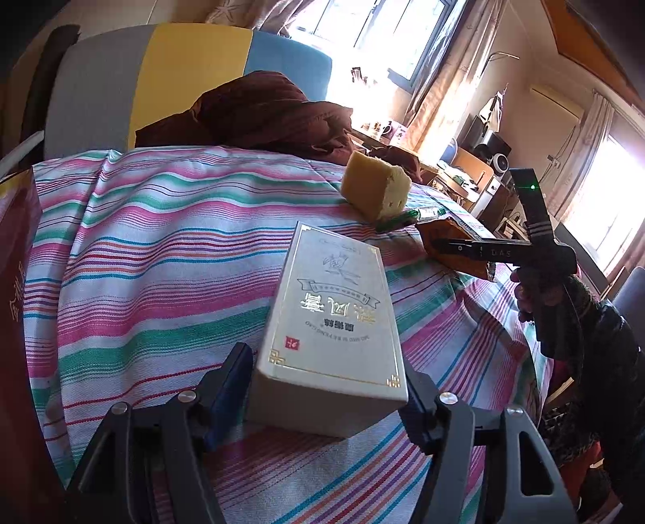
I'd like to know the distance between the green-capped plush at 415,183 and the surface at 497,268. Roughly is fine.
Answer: Can't see any green-capped plush
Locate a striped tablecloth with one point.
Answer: 161,258
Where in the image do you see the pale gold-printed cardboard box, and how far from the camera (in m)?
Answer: 335,319, 0.09 metres
